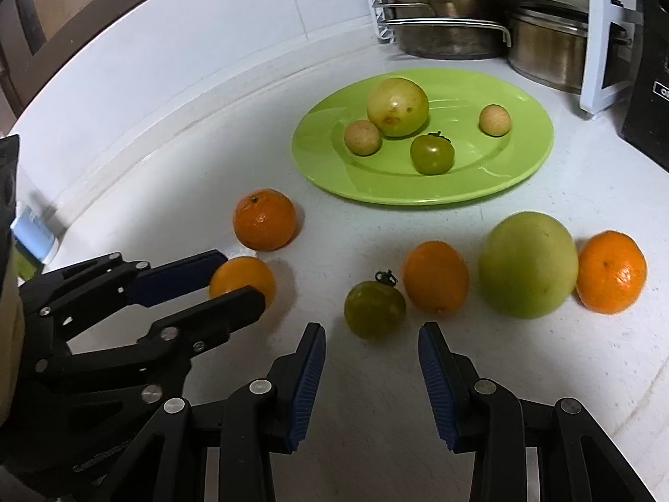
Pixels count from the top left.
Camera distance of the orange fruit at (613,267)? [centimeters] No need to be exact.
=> approximately 10 cm
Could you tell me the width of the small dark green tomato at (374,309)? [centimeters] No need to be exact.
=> approximately 3 cm
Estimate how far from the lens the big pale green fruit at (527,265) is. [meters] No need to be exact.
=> approximately 0.11 m
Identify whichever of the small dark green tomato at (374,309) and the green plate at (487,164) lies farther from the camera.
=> the green plate
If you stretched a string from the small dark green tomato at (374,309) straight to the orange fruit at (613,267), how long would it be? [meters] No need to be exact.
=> approximately 0.11 m
